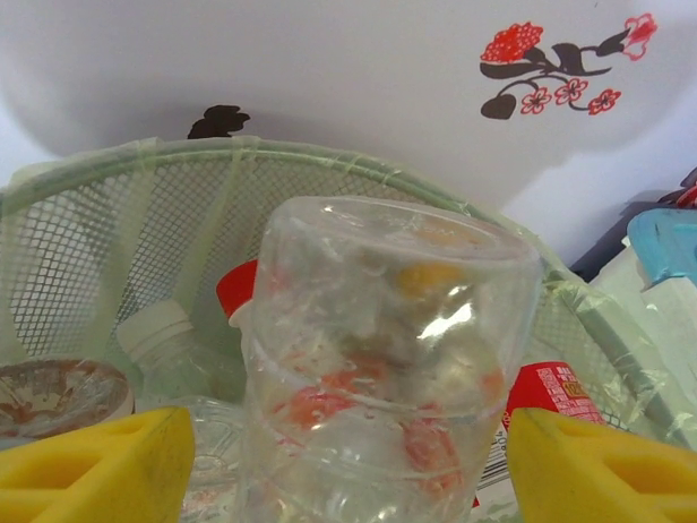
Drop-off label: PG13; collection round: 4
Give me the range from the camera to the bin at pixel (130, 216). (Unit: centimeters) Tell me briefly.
It's about 18.9 cm away.

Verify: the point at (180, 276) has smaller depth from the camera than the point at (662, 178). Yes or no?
Yes.

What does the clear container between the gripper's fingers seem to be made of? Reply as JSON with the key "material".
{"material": "plastic"}

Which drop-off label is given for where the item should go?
Label PG13

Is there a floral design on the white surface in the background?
Yes, there is a red and dark floral design on it.

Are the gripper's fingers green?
No, the gripper's fingers are yellow.

